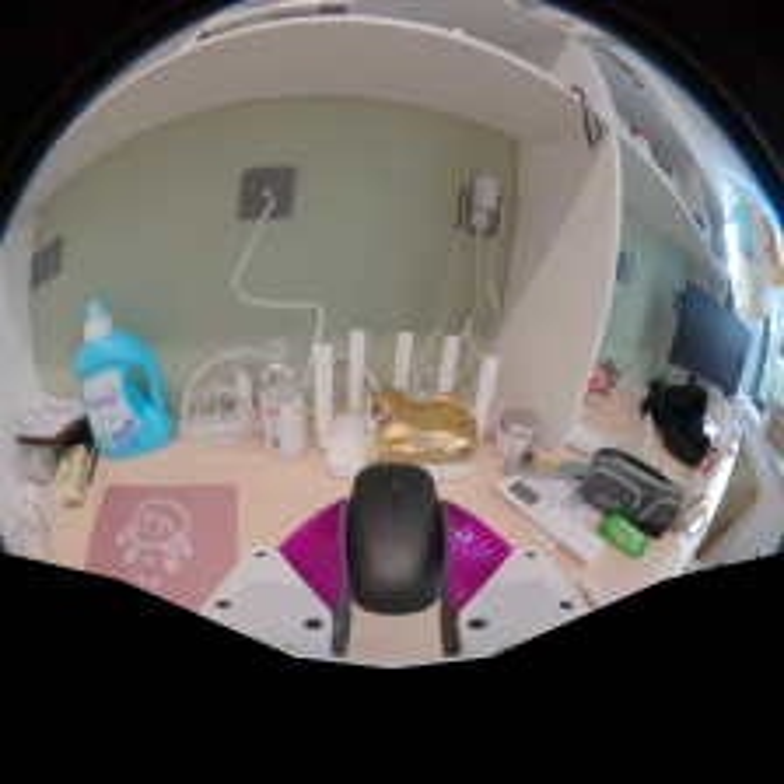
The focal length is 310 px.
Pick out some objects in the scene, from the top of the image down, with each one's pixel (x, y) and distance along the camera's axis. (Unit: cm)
1. white power adapter: [484, 187]; 43.1 cm
2. clear plastic bottle: [281, 400]; 41.0 cm
3. gold foil package: [435, 432]; 42.0 cm
4. glass jar: [512, 439]; 47.7 cm
5. white wifi router: [348, 439]; 47.0 cm
6. white remote control: [516, 491]; 40.8 cm
7. green packet: [617, 530]; 32.3 cm

